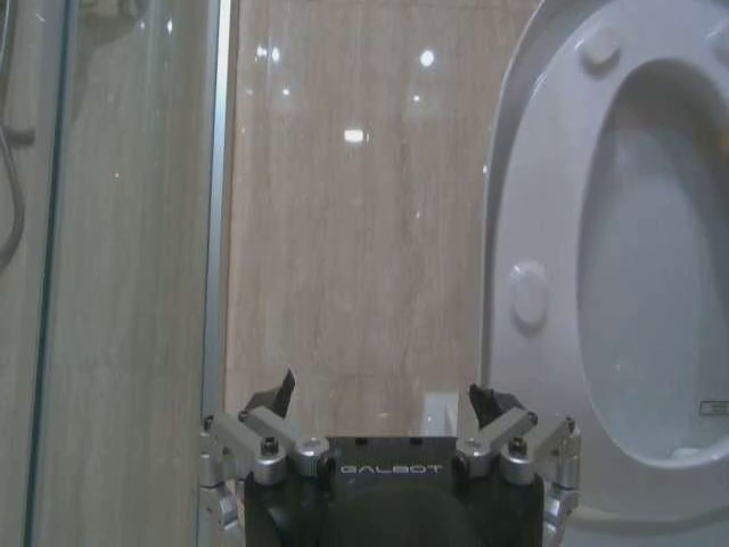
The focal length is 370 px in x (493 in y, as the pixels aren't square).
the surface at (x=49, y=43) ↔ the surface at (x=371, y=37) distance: 58.3 cm
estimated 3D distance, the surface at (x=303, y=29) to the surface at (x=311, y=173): 25.2 cm
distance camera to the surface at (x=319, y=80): 78.2 cm
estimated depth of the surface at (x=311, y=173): 75.2 cm
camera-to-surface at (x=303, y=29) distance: 79.8 cm
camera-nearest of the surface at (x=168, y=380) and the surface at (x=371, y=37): the surface at (x=168, y=380)
